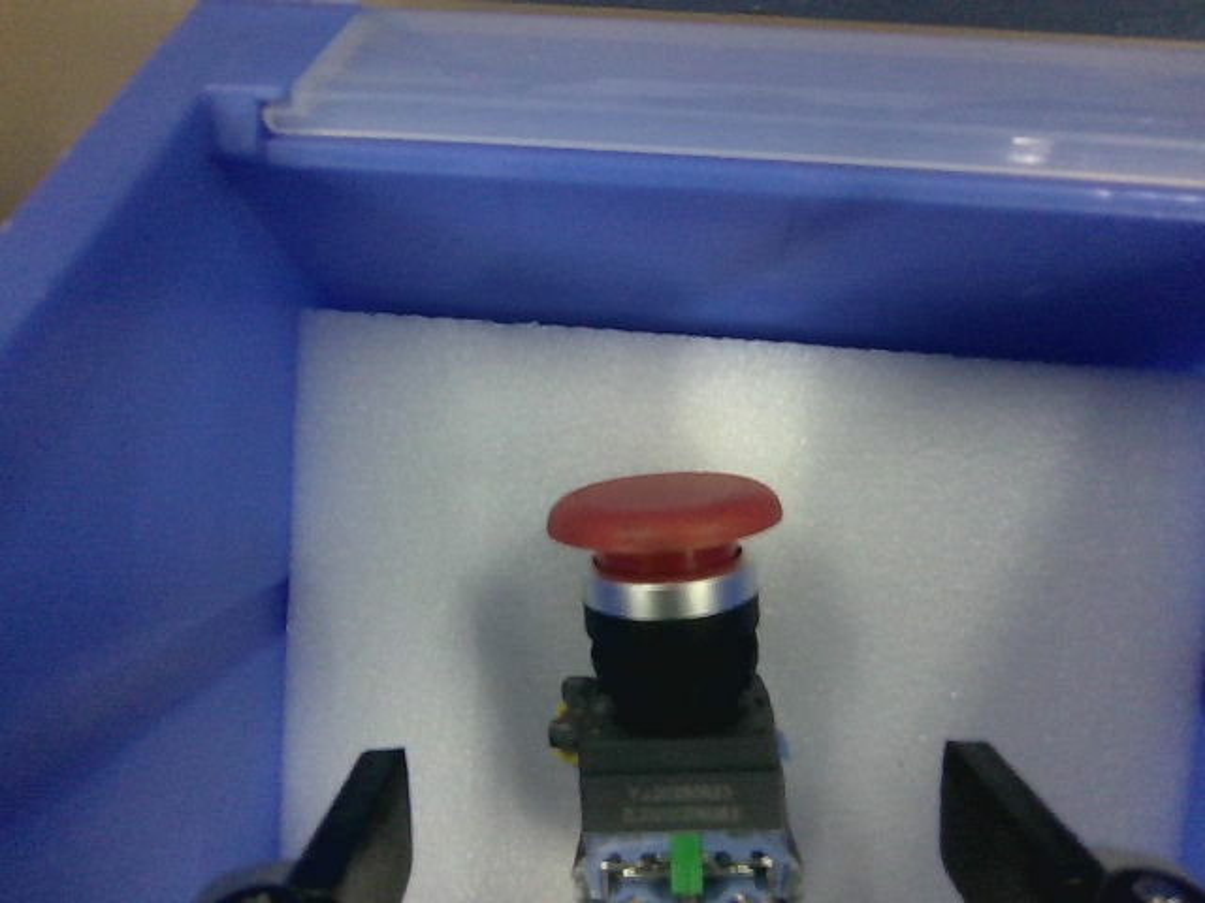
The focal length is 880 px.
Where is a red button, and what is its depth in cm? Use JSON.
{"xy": [654, 527], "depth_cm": 13.7}
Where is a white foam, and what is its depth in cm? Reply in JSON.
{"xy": [981, 569], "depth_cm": 16.7}
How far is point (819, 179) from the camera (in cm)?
12.7
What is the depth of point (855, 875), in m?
0.173
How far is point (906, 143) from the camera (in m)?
0.128
